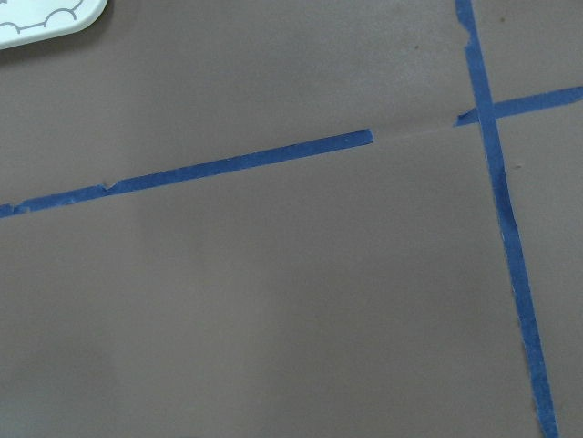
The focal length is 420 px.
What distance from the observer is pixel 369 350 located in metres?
0.272

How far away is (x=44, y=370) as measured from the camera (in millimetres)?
310

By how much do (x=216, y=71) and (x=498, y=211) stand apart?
0.697 ft

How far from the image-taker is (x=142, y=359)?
0.298m

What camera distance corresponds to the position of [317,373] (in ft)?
0.907

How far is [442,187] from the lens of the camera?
10.63 inches

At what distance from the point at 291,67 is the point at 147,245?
0.162 meters

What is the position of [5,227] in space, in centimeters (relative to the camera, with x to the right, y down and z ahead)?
(-22.1, 0.8, 32.3)

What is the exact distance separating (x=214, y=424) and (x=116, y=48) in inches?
11.05

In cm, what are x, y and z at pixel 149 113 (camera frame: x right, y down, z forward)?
(-10.4, -7.6, 30.8)

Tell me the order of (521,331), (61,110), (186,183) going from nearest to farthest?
1. (521,331)
2. (186,183)
3. (61,110)

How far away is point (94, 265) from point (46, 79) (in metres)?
0.150

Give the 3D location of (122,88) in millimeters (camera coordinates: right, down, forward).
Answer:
(-127, -96, 313)

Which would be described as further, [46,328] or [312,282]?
[46,328]

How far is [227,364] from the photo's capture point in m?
0.287

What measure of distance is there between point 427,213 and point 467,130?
0.059 metres

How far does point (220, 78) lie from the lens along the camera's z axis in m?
0.300

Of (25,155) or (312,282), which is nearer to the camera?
(312,282)

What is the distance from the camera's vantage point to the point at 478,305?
0.262 metres

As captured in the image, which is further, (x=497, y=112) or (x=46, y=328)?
(x=46, y=328)

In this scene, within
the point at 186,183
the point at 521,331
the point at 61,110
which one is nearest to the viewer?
the point at 521,331

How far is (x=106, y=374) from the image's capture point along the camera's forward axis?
0.989ft

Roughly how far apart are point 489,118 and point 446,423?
0.193 m
